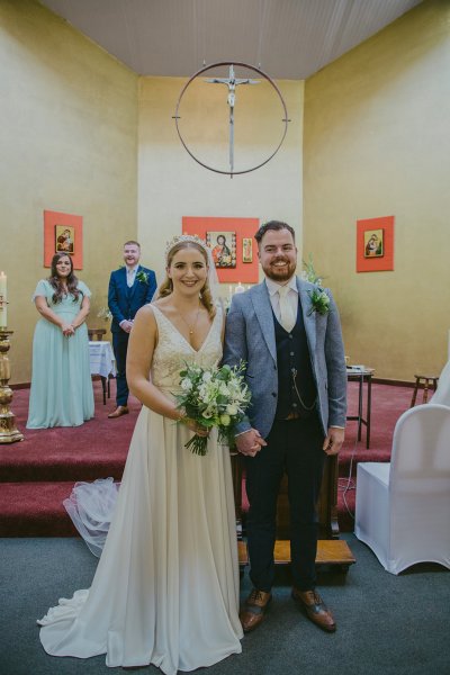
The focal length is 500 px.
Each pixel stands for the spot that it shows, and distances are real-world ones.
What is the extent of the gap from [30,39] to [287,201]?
4.94 meters

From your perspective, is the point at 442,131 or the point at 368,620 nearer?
the point at 368,620

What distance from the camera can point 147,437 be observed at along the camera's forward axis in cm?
225

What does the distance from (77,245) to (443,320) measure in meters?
5.93

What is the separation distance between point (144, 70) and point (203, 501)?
8.95 m

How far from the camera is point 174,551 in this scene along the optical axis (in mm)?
2188

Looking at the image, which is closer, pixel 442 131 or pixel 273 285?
pixel 273 285

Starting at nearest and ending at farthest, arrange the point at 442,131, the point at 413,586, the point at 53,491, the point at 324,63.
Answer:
the point at 413,586 → the point at 53,491 → the point at 442,131 → the point at 324,63

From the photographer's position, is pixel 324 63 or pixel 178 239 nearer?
pixel 178 239

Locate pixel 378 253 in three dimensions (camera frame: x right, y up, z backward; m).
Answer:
(2.55, 1.39, -8.24)

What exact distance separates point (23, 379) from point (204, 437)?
6.18 m

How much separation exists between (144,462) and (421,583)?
5.75ft

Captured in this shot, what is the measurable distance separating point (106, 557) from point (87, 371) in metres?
3.34

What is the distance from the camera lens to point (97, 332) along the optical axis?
25.2ft

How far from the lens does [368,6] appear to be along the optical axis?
7688 mm

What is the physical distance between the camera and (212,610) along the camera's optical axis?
2.18 m

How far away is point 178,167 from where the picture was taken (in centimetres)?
928

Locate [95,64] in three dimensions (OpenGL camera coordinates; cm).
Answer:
(-221, 465, -845)

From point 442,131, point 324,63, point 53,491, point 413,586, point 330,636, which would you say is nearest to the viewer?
point 330,636

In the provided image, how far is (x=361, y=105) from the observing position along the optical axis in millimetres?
8453

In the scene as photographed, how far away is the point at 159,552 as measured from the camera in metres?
2.20

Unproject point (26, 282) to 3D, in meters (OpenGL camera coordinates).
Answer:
(-3.01, 0.83, -7.52)

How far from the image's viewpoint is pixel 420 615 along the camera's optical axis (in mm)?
2439
